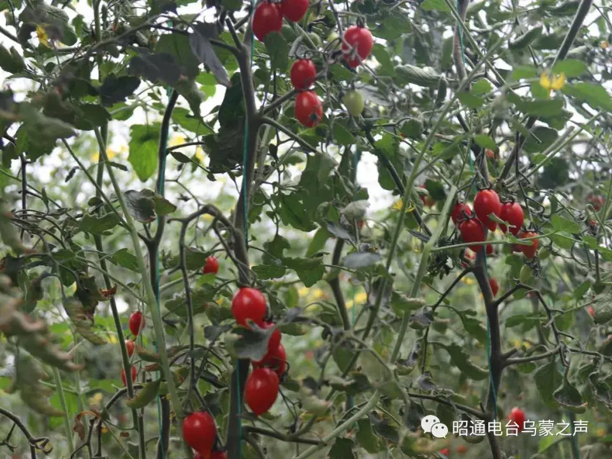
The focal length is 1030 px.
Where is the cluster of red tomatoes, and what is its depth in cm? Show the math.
Location: (272, 357)
Endpoints: (251, 288), (268, 409)
Size in pixels = √((268 − 251)² + (409 − 288)²) = 122 px
True size ≈ 9.0 cm
Depth = focal length × true size / size in pixels = 1030 × 9.0 / 122 = 76.0 cm
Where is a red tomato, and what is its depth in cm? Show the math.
Location: (261, 390)
Endpoints: (256, 415), (266, 368)
Size in pixels = √((266 − 256)² + (415 − 368)²) = 48 px
True size ≈ 3.5 cm
Depth = focal length × true size / size in pixels = 1030 × 3.5 / 48 = 75.1 cm
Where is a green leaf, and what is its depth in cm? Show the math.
Location: (144, 149)
Endpoints: (142, 181), (145, 124)
Size in pixels = √((145 − 142)² + (181 − 124)²) = 57 px
True size ≈ 5.7 cm
Depth = focal length × true size / size in pixels = 1030 × 5.7 / 57 = 103.0 cm
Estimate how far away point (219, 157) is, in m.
0.91
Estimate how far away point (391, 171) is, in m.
0.98
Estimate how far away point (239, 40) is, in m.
0.83
